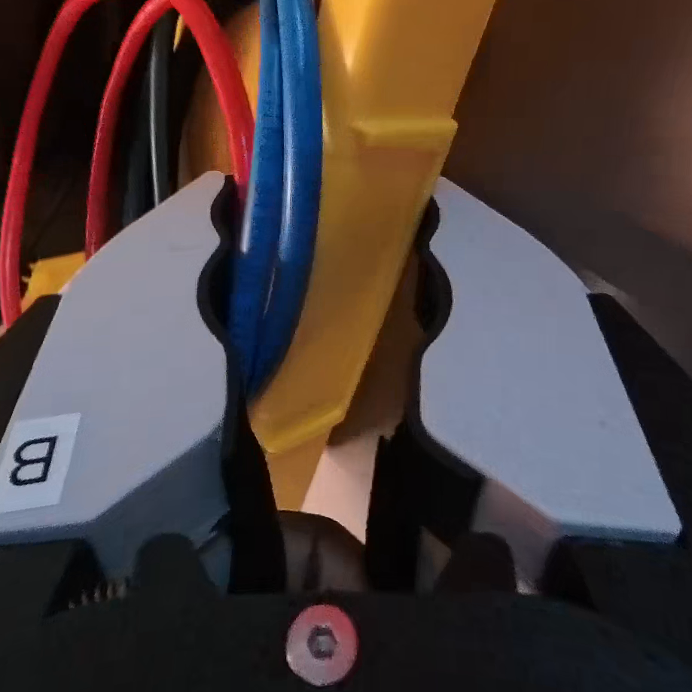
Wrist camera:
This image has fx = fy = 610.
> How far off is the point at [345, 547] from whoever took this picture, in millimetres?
Approximately 146 millimetres.
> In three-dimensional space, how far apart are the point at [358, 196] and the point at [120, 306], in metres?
Close to 0.042 metres.
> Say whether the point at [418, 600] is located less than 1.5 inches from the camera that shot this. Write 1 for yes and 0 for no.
0
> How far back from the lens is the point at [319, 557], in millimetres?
Roughly 138 millimetres from the viewpoint.
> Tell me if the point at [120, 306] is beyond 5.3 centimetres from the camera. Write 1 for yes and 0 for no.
1
